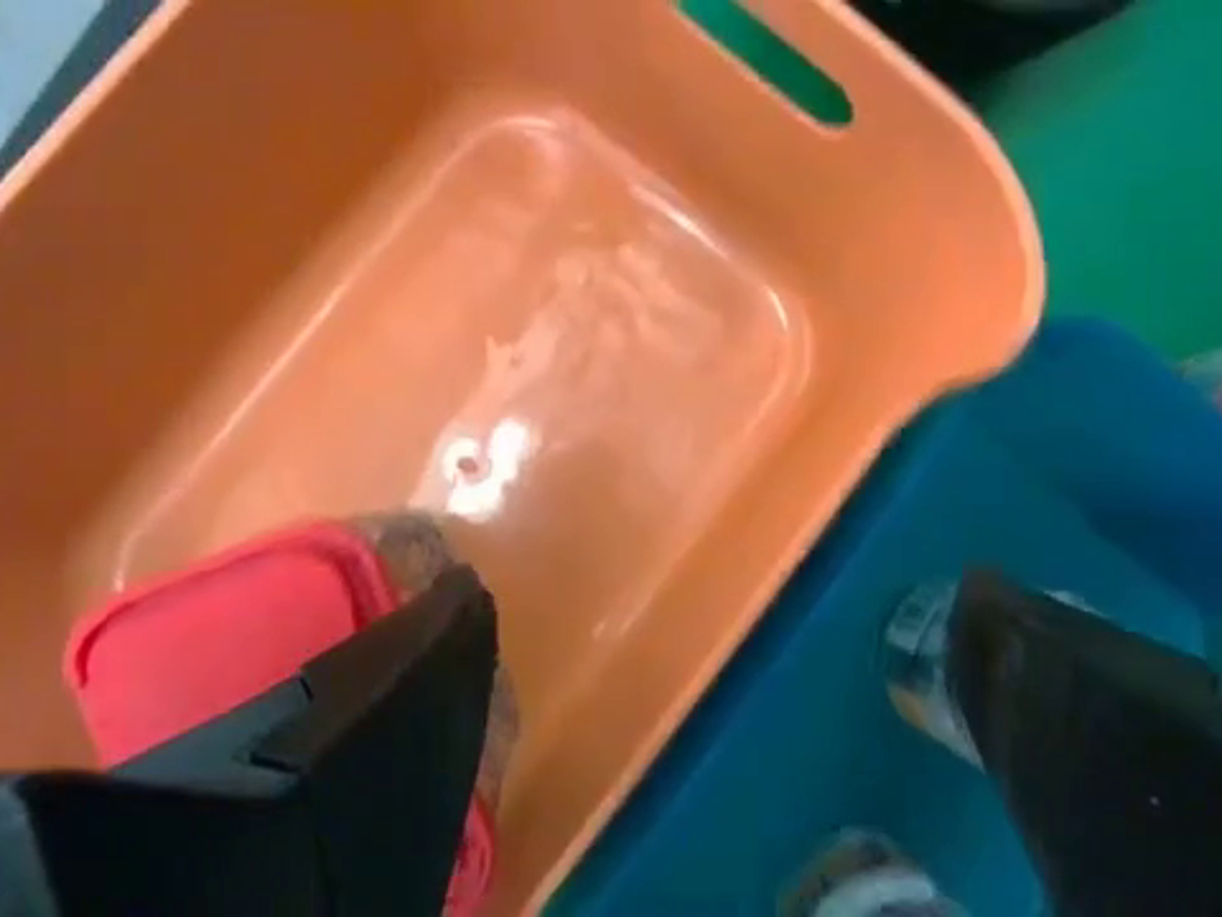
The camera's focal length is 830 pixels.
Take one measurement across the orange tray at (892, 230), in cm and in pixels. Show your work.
Real size: about 14.2 cm
Edges: (45, 139), (695, 698)
Size in the image = sqrt((695 - 45)^2 + (698 - 139)^2) = 857 px
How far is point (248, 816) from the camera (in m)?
0.05
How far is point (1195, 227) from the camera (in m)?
0.23
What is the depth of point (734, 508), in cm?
20.7
